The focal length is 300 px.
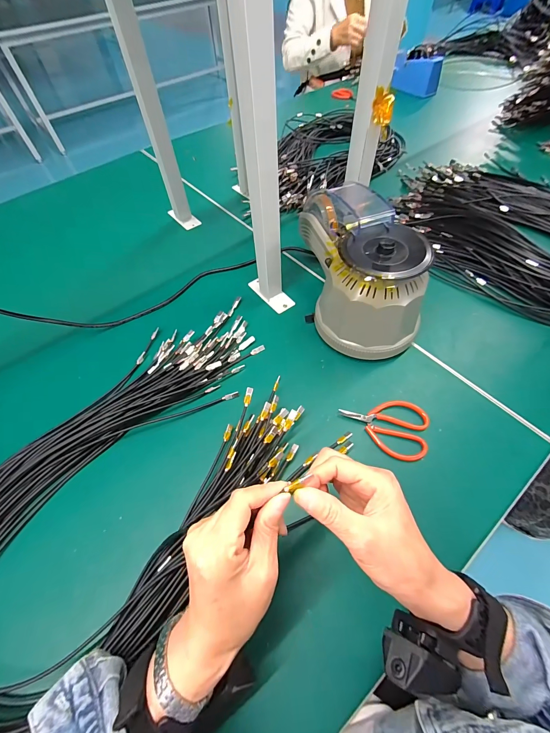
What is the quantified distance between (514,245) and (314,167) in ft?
1.60

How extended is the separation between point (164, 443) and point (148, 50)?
2.06 metres

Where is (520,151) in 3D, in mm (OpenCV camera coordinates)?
(701, -612, 849)

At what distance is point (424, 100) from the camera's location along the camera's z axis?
111.4 centimetres

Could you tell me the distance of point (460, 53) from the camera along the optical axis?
1.39 meters

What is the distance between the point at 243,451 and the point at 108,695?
22.0 cm

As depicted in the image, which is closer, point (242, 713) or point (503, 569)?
point (242, 713)

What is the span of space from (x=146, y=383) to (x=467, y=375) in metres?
0.48

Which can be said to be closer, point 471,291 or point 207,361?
point 207,361

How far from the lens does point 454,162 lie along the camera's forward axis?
806mm

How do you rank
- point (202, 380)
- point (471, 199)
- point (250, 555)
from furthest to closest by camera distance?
point (471, 199)
point (202, 380)
point (250, 555)

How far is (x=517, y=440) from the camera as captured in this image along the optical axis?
382 millimetres

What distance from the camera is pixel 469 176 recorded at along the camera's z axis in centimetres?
68.7

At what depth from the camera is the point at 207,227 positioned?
686 mm

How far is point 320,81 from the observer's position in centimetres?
135.1

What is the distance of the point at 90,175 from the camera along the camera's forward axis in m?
0.85

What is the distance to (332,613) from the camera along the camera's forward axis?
1.000 ft

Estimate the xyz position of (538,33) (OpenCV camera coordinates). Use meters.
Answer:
(1.150, -1.452, 1.300)

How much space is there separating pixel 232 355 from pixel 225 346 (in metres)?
0.02

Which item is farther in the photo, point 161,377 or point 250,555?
point 161,377

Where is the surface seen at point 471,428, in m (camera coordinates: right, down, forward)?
(0.260, 0.083, 0.395)

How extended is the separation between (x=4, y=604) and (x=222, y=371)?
1.181ft

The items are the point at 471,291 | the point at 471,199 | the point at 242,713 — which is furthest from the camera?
the point at 471,199
